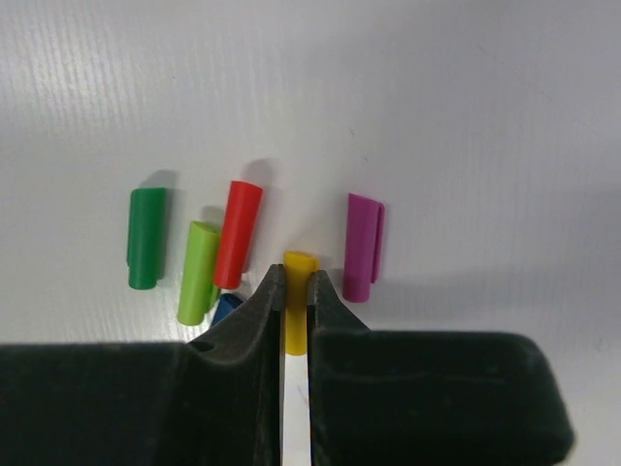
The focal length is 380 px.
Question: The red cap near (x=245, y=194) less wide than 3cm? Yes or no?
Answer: Yes

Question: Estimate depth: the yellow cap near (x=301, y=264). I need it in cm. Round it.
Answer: About 15cm

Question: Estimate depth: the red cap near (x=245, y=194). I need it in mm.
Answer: About 139mm

